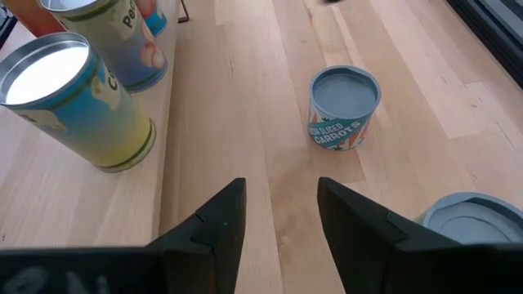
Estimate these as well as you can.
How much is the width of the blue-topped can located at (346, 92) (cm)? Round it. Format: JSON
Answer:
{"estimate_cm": 6}
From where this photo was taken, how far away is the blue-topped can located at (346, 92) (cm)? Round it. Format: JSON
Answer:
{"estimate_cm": 25}
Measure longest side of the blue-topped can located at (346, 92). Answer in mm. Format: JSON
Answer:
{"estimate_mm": 83}
